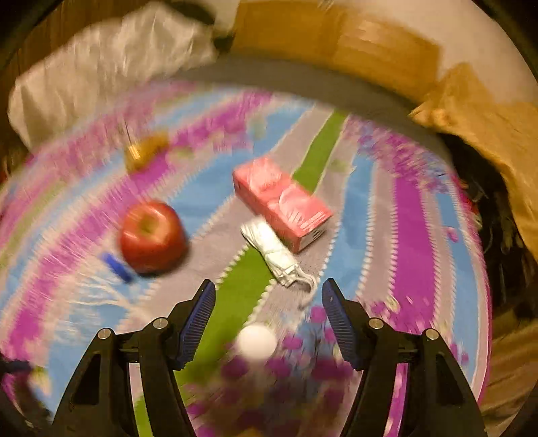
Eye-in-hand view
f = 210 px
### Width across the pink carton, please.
6.6 cm

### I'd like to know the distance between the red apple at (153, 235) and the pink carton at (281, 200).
15.1 cm

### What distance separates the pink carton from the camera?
24.9 cm

